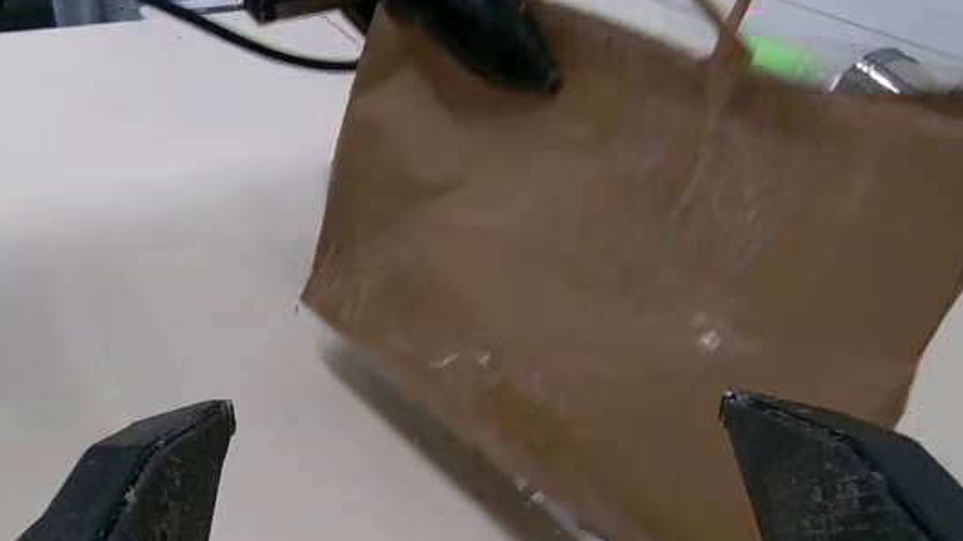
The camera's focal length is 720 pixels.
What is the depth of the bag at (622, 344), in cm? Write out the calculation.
Physical size ≈ 13.4 cm
Opposite edges: (577, 521), (697, 61)
Size in the image = √((697 − 577)² + (521 − 61)²) = 475 px
Distance from the camera = focal length × physical size ÷ size in the image = 720 × 13.4 ÷ 475 = 20.3 cm
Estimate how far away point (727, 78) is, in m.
0.18
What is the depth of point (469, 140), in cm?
24.4
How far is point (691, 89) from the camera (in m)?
0.19
